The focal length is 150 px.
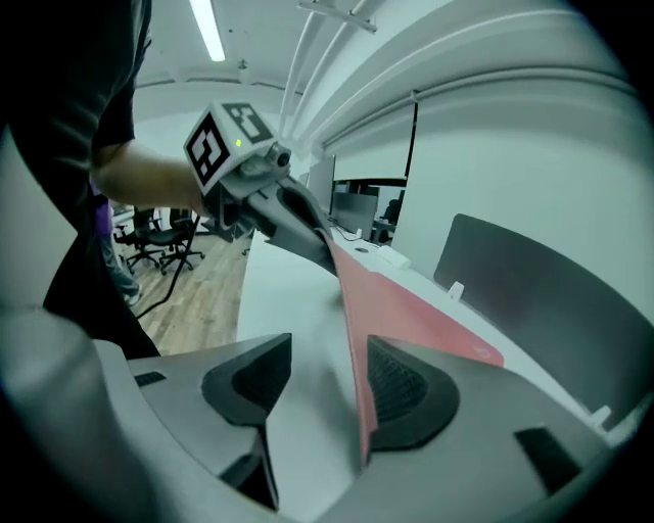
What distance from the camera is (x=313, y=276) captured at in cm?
44.3

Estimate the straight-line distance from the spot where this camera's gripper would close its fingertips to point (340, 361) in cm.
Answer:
15.1

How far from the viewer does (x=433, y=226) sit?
0.72 metres

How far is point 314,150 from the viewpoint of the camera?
2109mm

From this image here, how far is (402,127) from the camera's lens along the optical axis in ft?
2.67

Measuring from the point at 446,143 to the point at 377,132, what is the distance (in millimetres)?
694

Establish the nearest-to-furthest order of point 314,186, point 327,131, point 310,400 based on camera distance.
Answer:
point 310,400, point 314,186, point 327,131

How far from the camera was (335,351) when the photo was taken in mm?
228

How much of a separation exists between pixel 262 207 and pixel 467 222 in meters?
0.52

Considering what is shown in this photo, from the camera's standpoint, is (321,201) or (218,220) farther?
(321,201)

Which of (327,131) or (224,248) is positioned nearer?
(327,131)

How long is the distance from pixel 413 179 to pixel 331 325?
37.88 inches

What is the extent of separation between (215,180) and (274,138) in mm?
83

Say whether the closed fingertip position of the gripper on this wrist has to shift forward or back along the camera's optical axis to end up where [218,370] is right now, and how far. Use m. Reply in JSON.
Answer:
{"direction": "back", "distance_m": 0.053}

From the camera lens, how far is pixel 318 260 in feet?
0.57

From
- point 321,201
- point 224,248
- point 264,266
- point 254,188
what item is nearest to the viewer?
point 254,188

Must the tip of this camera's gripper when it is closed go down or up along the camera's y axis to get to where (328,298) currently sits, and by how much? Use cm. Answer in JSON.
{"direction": "down", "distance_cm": 3.9}

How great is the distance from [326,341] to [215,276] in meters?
1.87

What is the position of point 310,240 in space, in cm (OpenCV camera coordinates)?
(-2.0, -2.0, 15.5)

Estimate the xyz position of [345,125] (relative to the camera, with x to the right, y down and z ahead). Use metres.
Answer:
(0.181, -1.471, 1.359)

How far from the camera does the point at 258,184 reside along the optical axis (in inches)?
5.38

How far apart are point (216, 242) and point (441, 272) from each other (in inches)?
124.66

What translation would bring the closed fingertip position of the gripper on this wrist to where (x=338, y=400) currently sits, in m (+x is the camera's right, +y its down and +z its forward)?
(0.019, 0.129, 0.051)

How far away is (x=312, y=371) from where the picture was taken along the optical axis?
193 mm

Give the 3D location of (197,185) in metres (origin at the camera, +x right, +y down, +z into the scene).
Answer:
(-0.141, -0.080, 0.126)

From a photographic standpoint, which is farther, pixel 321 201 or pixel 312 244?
pixel 321 201

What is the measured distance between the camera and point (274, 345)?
0.09m
